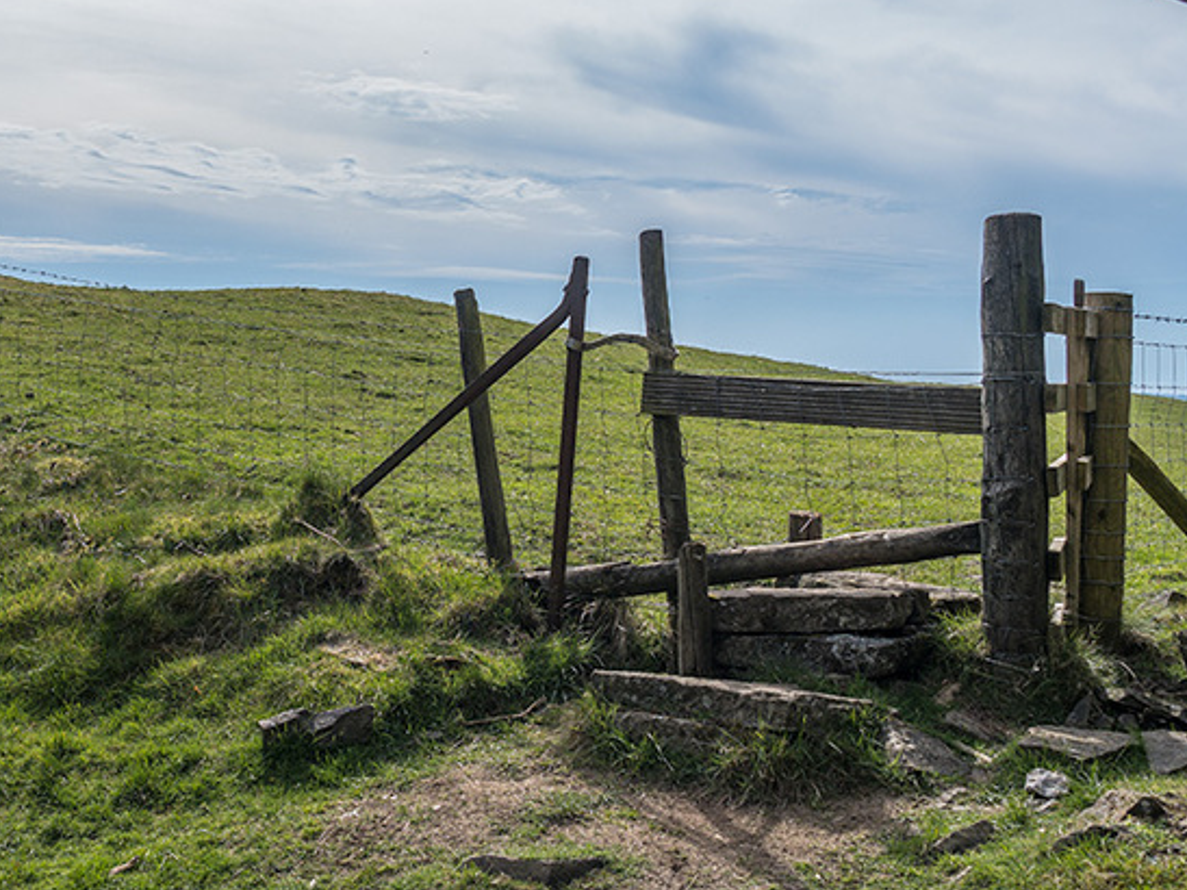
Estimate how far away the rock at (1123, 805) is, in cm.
537.9
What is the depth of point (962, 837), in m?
5.82
